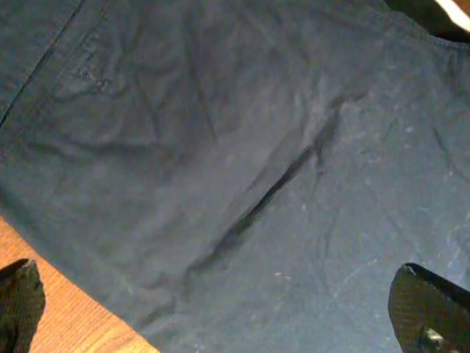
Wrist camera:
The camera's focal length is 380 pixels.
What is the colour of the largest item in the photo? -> Dark navy blue or blue-grey
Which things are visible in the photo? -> A creased fabric item that appears to be a garment is visible, along with two dark gripper fingers at the lower corners and a partly visible pale object at the top right.
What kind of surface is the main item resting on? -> It is resting on an orange-brown surface that appears to be wood.
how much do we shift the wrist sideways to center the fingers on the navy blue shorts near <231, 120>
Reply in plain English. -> The lateral shift required before the jaws line up with the navy blue shorts near <231, 120> is 0.9 cm to the right.
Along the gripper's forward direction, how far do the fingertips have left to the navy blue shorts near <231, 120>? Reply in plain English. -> The navy blue shorts near <231, 120> lies ahead of the gripper tips, along the gripper axis, by 16.6 cm.
